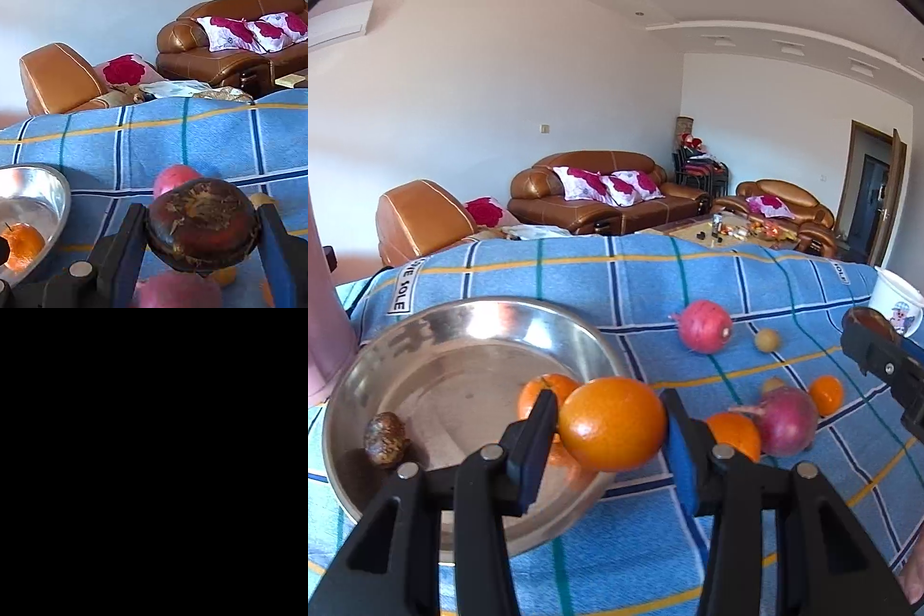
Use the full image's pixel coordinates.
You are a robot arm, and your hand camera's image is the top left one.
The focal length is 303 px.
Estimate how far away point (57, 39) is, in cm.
213.8
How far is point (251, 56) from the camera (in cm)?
209.8
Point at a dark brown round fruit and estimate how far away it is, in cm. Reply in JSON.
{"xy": [201, 225], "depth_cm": 9.8}
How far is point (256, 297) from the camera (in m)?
0.19
